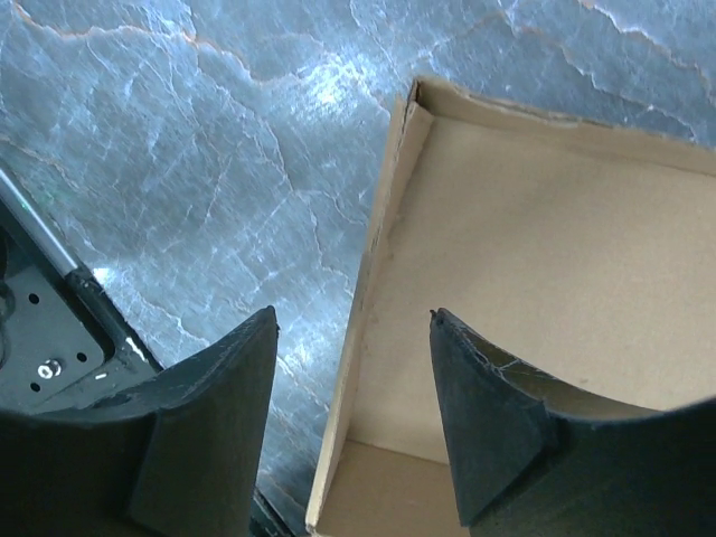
Q: Can you tell how far point (330, 356) is from the camera? Tell me briefly.
A: 0.231 m, roughly.
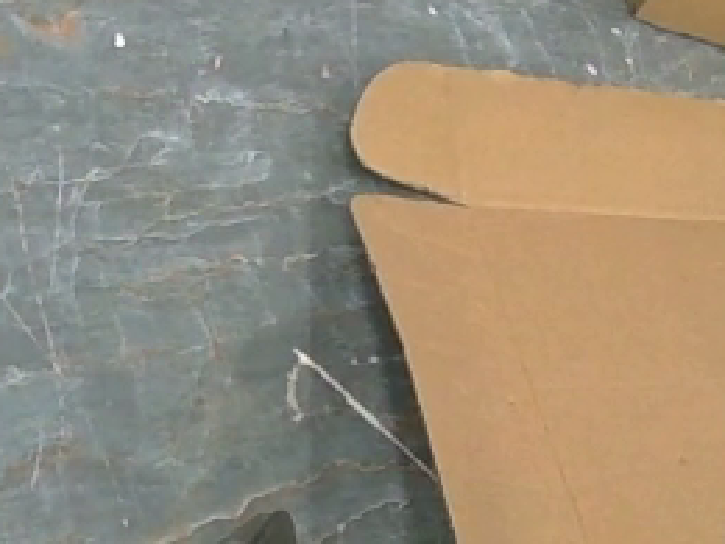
Q: Can you tell how far point (464, 230) is from the camera? Tell me briefly.
A: 0.399 m, roughly.
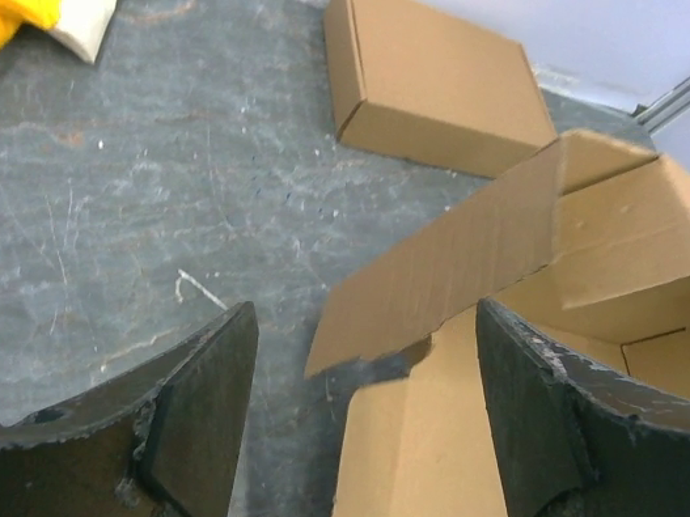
Q: Can you tell how far point (231, 445) is from the camera? Tell me briefly.
A: 0.123 m, roughly.
